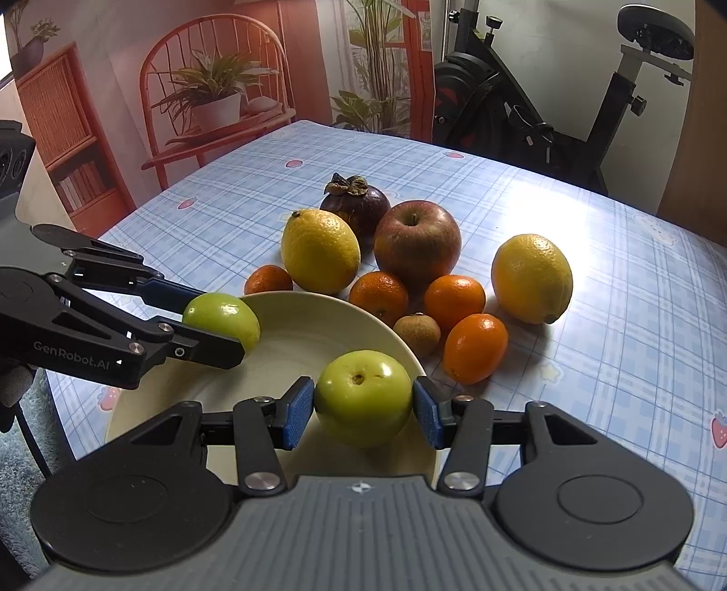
Q: Please identify which of the spot at pixel (344, 76) and the spot at pixel (360, 343) is nearest the camera.
A: the spot at pixel (360, 343)
Q: Please identify which of the spot at pixel (597, 234) and the spot at pixel (443, 50) is nearest the camera.
A: the spot at pixel (597, 234)
Q: Please identify which of the spot at pixel (548, 114) and the spot at pixel (588, 165) is nearest the camera.
A: the spot at pixel (588, 165)
Q: What depth would a depth sensor at the camera report for the spot at pixel (328, 52)?
A: 79.4 centimeters
